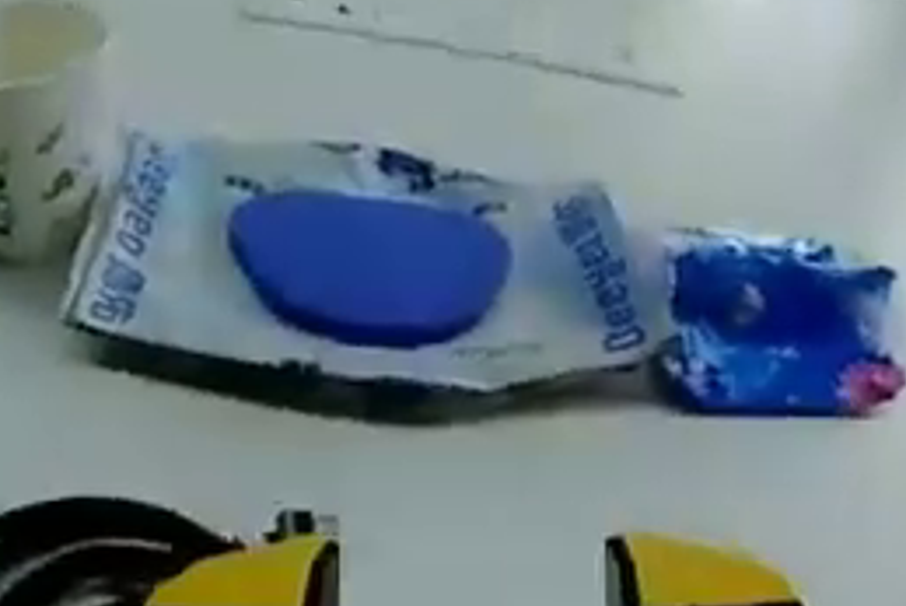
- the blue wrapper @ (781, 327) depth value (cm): 30.5
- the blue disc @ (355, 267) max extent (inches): 4.0
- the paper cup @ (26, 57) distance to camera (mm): 233
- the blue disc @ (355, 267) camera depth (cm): 26.7
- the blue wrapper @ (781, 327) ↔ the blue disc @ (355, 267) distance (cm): 18.6
